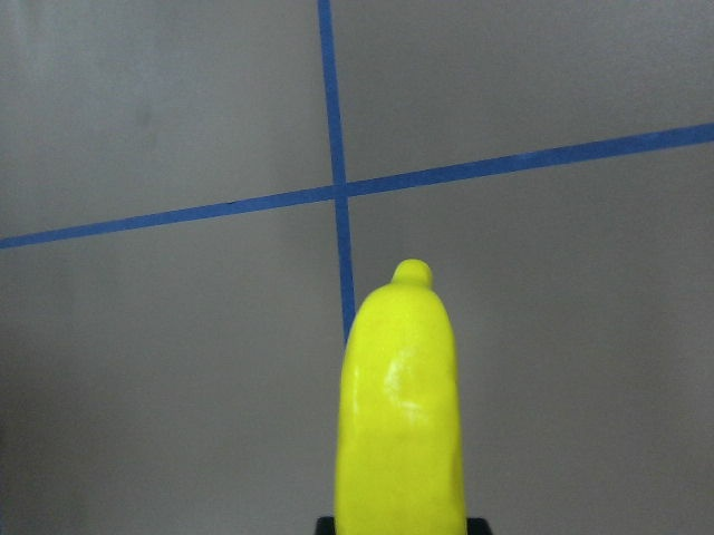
Estimate the real-world distance between point 662,496 and point 662,274. I need it in centimeters.

12.0 centimeters

Identify the one closer to the camera: point 2,318 or point 514,377.

point 514,377

how far point 2,318 from point 536,454
I need it in centimeters.

50.6 centimeters

